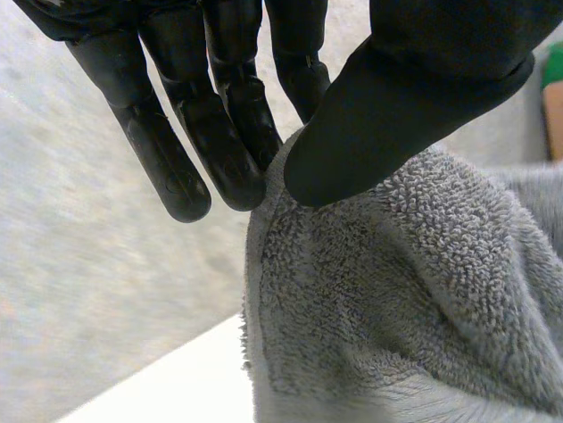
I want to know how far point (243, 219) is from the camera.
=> 660 mm
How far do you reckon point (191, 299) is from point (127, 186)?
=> 223 mm
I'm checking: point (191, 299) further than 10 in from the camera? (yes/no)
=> yes
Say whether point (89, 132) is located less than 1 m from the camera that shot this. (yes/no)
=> yes
